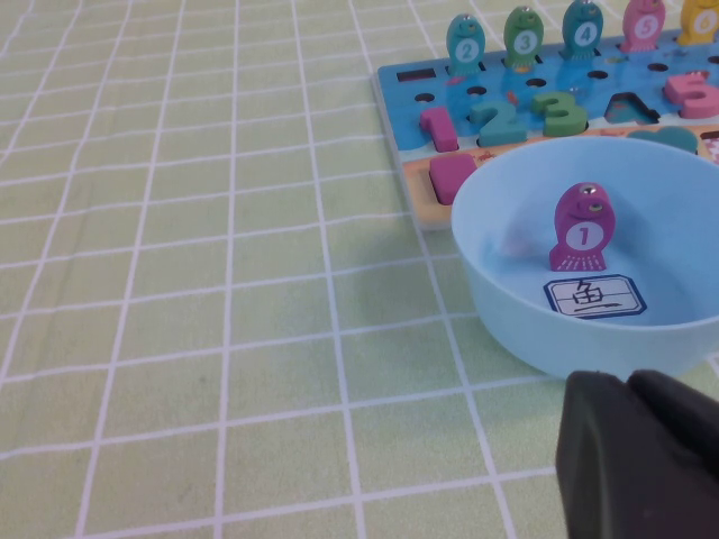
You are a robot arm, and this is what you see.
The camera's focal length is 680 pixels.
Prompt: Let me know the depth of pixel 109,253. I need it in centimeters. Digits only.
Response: 39.2

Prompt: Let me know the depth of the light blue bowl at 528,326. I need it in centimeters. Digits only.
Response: 28.4

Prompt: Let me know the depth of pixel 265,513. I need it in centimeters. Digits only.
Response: 26.4

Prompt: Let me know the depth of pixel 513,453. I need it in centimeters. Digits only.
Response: 28.5

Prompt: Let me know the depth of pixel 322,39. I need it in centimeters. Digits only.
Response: 60.6

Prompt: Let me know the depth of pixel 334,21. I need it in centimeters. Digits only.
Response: 63.4

